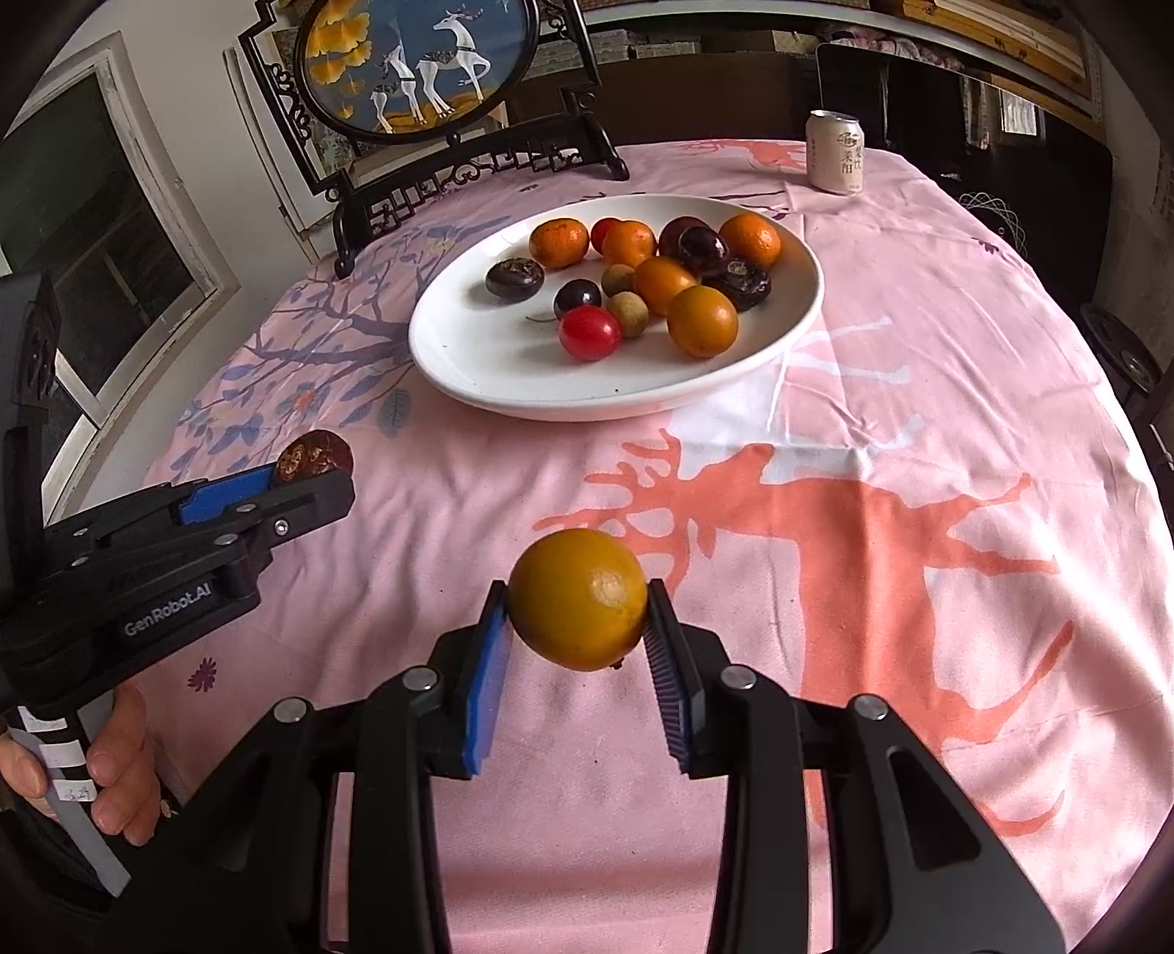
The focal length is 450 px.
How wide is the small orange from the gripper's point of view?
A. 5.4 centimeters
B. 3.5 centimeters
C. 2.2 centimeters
B. 3.5 centimeters

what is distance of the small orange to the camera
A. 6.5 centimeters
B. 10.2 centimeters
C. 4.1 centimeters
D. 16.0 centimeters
B. 10.2 centimeters

